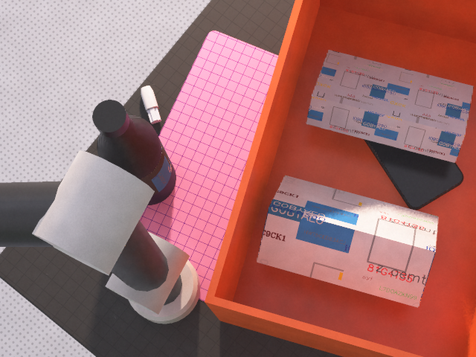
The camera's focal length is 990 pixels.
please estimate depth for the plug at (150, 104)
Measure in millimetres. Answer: 1100
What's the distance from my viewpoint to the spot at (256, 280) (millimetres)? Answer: 1057
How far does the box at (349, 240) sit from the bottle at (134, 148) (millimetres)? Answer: 226
